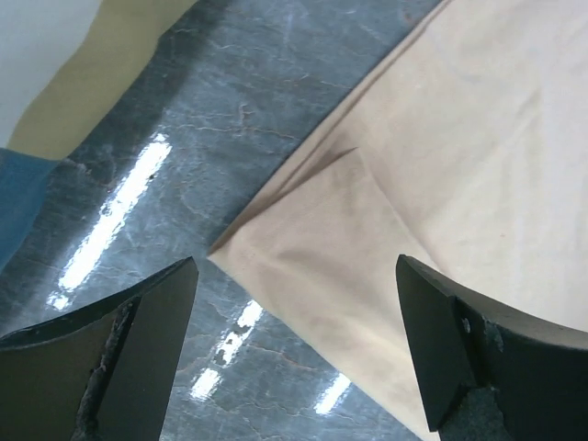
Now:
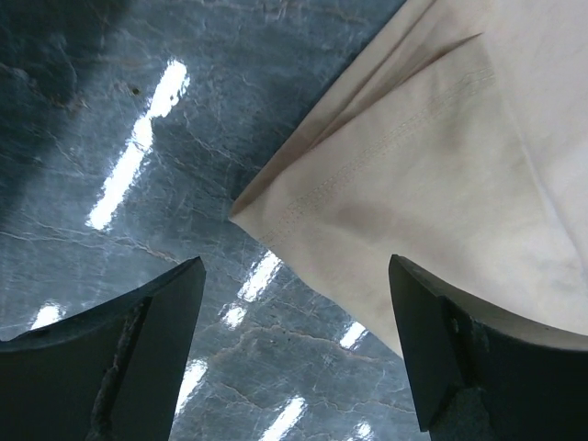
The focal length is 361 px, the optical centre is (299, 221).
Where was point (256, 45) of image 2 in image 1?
[227, 150]
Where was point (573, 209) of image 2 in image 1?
[445, 253]
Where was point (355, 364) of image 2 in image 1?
[298, 373]
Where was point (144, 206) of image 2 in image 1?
[150, 249]
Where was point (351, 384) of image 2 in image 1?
[296, 390]
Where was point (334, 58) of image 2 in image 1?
[275, 158]
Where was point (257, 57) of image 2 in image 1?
[227, 157]
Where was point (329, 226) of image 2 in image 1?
[275, 264]
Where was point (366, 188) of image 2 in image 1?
[299, 239]
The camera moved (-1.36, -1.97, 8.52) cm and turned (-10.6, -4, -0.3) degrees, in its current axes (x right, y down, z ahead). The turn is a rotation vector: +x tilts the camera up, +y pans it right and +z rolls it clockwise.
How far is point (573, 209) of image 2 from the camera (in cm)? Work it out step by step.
Same point in image 1: (445, 253)
Lens distortion: small
Without the rotation = (445, 253) rotated by (10.6, 4, 0.3) degrees = (475, 187)
Disparity in x = 475 - 573 = -98 px
Pixels from centre = 475 - 299 = 176 px
Depth = (focal length * move right - pixels from centre * move ahead) / disparity = (361 * (-1.36) - 176 * 8.52) / (-98) = (-490.96 - 1499.52) / (-98) = -1990.48 / (-98) = 20.3 cm
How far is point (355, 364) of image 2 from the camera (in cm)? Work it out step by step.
Same point in image 1: (298, 373)
Lens distortion: small
Without the rotation = (298, 373) rotated by (10.6, 4, 0.3) degrees = (322, 300)
Disparity in y = 300 - 364 = -64 px
Pixels from centre = 300 - 221 = 79 px
Depth = (focal length * move down - pixels from centre * move ahead) / disparity = (361 * (-1.97) - 79 * 8.52) / (-64) = (-711.17 - 673.08) / (-64) = -1384.25 / (-64) = 21.6 cm
